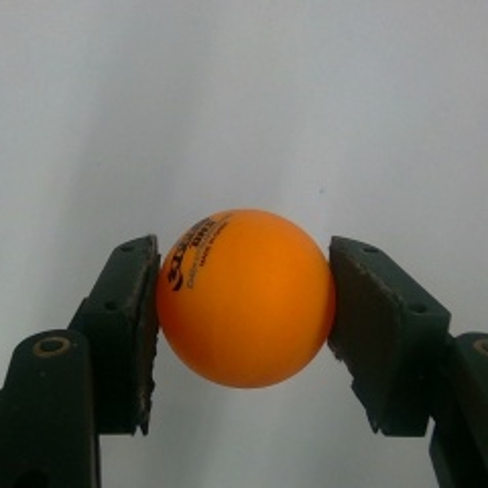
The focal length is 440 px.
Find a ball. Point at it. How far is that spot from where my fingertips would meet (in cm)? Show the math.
Where the fingertips would meet: pixel (242, 273), depth ≈ 11.4 cm
Ball: pixel (247, 297), depth ≈ 7.5 cm
Forward = object depth − fingertip depth = 7.5 − 11.4 = -3.9 cm
Right of the fingertips ≈ -0.3 cm
Down from the fingertips ≈ 0.2 cm
Straight-line distance = √(forward² + right² + down²) = √((-3.9)² + (-0.3)² + 0.2²) = 3.9 cm
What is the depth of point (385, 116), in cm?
20.9
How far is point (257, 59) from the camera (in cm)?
22.4
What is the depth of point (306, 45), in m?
0.219
